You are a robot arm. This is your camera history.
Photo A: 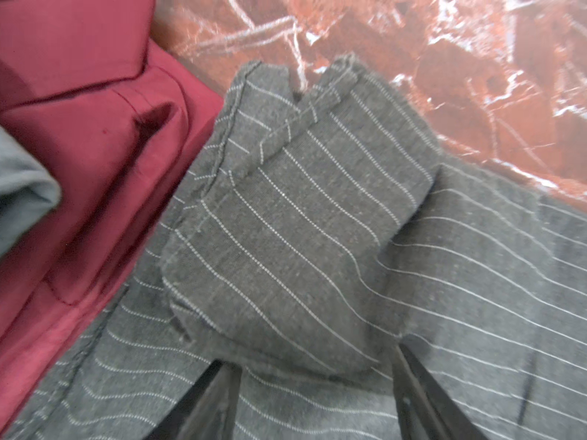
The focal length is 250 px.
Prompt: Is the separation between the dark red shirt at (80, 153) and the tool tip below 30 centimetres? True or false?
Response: True

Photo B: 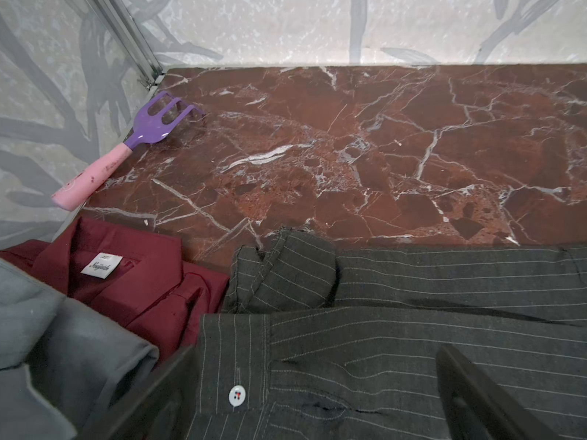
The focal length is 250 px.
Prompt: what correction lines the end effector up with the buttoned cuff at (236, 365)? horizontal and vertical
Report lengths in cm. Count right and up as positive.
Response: -5.7, -8.4

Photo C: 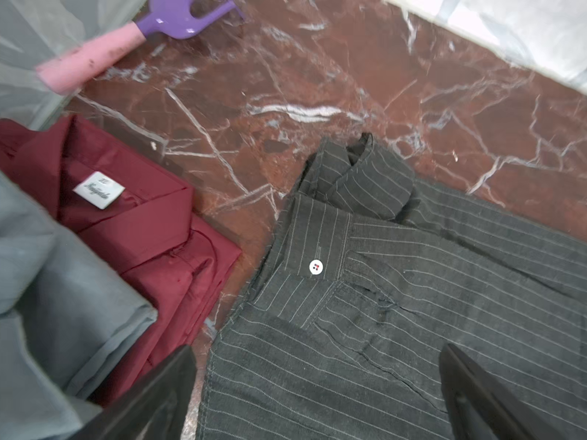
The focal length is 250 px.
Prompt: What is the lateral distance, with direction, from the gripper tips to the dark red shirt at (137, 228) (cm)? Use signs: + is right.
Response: -15.0

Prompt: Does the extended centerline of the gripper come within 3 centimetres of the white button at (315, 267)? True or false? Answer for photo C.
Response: False

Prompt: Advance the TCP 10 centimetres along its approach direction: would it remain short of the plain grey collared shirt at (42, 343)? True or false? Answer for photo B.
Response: False

